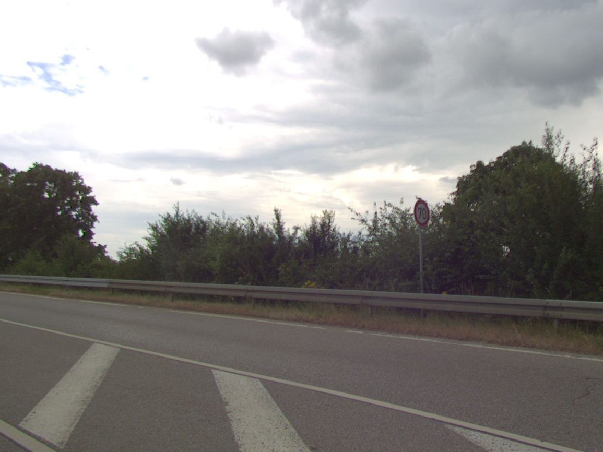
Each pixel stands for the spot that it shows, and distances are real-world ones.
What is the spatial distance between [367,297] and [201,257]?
8.65 meters

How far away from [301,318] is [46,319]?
253 inches

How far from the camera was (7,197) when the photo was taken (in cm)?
3970

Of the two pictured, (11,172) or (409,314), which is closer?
(409,314)

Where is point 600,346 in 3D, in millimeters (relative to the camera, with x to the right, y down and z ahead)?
(4552, 1782, 7634)

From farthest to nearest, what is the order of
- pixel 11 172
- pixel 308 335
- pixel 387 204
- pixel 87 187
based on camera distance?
pixel 11 172 → pixel 87 187 → pixel 387 204 → pixel 308 335

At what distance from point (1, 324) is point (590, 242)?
1319 centimetres

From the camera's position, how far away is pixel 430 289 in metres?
11.9

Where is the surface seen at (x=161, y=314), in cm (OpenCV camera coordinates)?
(-373, 232, 1407)

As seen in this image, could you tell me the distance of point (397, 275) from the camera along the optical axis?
501 inches

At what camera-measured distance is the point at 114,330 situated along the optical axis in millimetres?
10921

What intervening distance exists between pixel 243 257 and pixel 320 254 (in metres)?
2.51

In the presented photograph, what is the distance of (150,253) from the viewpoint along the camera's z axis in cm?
2154

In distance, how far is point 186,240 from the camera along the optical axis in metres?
20.2

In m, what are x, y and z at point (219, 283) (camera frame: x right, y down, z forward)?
(-2.73, 1.89, 17.48)

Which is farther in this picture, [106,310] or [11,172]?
[11,172]

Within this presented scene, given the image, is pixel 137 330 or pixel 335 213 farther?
pixel 335 213

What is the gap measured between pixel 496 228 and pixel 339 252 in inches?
232

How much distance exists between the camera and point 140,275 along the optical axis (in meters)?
21.0

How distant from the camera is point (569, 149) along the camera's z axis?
10026 mm

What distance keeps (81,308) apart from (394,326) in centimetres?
1048

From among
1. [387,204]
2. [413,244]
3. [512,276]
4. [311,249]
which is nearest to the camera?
[512,276]

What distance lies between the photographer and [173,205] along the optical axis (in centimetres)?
2044
